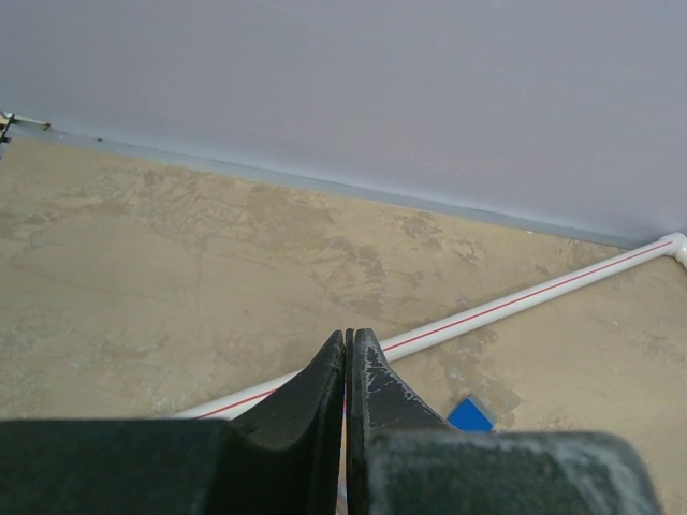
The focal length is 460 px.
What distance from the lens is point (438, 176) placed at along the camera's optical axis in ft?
2.096

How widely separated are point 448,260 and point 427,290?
2.44 inches

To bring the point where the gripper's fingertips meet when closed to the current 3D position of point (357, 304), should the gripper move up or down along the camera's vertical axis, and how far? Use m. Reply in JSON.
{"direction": "down", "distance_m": 0.030}

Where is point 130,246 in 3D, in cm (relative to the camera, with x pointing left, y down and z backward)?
(22.8, -1.2, -51.5)

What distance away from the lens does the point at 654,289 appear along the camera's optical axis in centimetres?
71.0

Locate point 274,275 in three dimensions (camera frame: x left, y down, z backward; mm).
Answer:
(79, 21, -544)

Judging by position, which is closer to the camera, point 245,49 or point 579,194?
point 245,49

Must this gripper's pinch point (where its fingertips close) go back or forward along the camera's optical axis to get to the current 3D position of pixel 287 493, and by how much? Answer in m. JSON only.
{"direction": "back", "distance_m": 0.099}

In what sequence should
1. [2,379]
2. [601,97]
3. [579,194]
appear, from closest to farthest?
[2,379]
[601,97]
[579,194]

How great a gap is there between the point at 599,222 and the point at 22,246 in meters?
0.782

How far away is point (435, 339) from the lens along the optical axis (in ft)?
1.774

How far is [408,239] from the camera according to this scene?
624mm

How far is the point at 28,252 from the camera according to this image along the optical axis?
48.4cm

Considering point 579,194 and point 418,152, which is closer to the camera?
point 418,152

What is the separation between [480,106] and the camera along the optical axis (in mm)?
530

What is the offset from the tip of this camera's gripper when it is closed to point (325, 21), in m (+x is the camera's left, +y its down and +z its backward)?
(0.020, -0.253, -0.298)

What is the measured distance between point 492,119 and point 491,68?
0.075 metres

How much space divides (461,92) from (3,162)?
0.506 meters

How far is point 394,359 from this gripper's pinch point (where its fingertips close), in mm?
396

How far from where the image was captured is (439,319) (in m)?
0.575

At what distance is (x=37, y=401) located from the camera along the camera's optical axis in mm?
421

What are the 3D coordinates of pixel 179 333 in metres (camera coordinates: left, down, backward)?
(0.165, 0.077, -0.482)

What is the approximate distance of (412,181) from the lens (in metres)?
0.648

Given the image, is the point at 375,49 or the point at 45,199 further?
the point at 45,199

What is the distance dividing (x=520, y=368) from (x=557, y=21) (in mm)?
396

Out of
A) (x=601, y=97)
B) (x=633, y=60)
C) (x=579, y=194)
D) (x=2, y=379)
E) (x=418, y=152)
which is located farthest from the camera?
(x=579, y=194)

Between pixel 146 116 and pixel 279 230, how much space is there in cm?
20.2
